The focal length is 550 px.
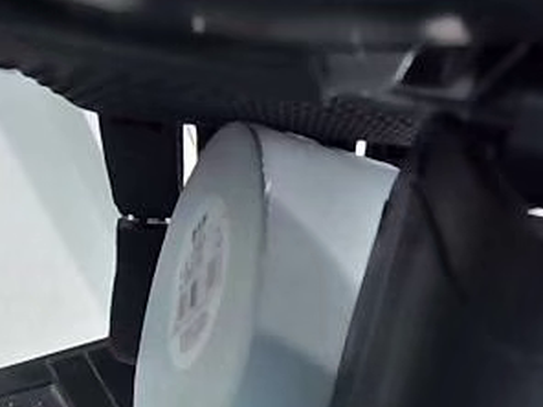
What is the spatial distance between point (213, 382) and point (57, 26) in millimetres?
58

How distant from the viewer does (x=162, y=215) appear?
0.15 metres

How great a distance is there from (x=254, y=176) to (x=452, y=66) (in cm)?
4.9

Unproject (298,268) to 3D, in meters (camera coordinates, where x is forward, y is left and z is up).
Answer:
(0.088, -0.004, -0.010)

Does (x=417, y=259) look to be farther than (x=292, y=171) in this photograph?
No

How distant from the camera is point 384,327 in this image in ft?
0.20

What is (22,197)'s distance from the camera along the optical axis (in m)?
0.38

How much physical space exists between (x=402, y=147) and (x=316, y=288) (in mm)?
46

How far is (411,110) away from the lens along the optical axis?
7.2 centimetres

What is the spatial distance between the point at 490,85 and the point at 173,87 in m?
0.04

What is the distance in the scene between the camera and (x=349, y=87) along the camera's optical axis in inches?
2.45

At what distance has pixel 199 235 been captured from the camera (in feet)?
0.37

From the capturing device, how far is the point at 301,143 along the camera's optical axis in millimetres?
107

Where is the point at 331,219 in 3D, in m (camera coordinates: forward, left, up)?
(0.093, -0.010, -0.003)

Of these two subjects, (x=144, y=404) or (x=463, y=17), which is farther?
(x=144, y=404)

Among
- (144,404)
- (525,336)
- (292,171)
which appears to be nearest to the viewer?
(525,336)

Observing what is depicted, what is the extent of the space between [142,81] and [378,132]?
51mm

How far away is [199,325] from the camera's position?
0.10 meters

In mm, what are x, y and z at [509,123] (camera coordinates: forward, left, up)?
(54, -23, 8)

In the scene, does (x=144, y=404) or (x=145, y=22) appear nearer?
(x=145, y=22)

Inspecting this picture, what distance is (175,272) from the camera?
0.12m

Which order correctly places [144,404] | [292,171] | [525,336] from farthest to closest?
[144,404], [292,171], [525,336]

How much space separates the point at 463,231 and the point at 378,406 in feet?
0.08
